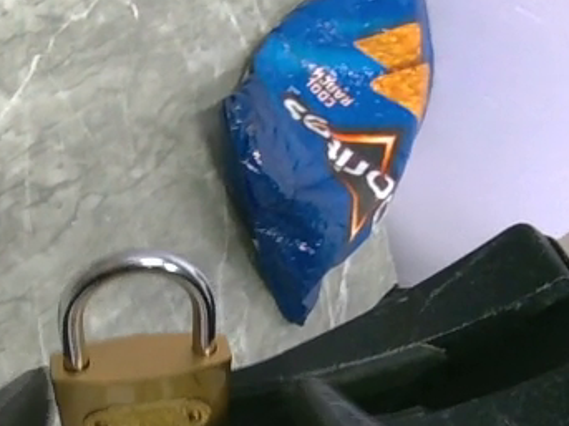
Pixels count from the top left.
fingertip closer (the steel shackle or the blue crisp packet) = The steel shackle.
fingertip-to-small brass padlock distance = 18 millimetres.
